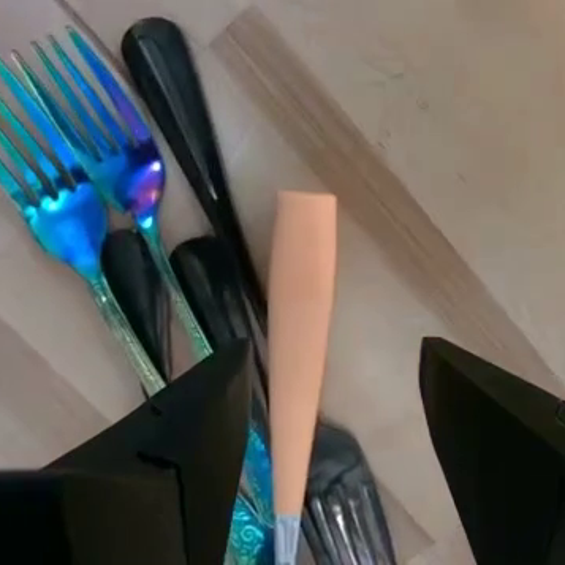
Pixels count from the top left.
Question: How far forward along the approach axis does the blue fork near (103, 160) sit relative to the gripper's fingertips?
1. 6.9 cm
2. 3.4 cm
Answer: 1. 6.9 cm

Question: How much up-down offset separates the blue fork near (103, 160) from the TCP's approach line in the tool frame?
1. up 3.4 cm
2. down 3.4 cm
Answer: 1. up 3.4 cm

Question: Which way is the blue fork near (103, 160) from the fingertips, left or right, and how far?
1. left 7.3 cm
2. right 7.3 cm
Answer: 1. left 7.3 cm

